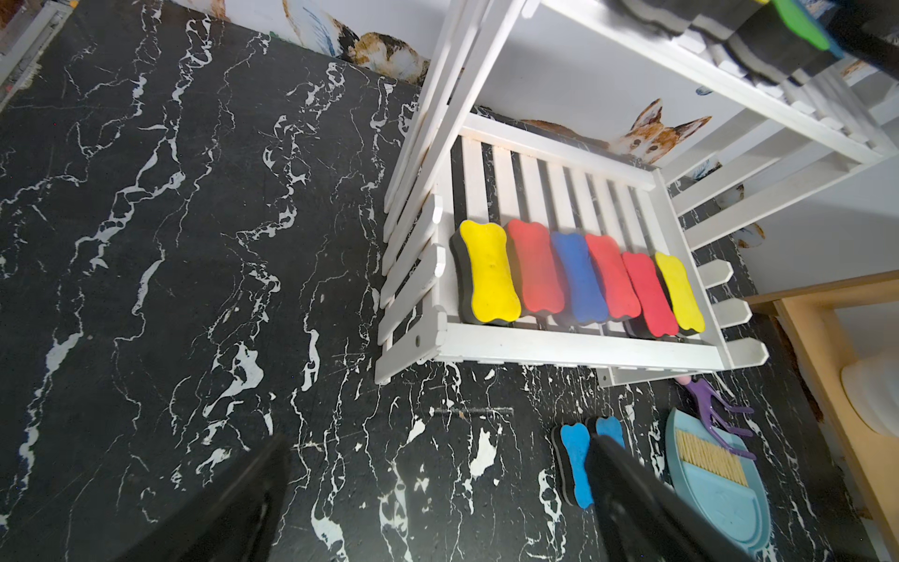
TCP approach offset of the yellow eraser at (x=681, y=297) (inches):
7.1
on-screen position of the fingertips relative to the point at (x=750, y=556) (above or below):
above
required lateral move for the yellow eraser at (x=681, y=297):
right
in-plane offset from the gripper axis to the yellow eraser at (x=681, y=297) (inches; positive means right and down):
8.5, 2.2
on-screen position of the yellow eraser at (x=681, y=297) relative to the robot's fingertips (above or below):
above
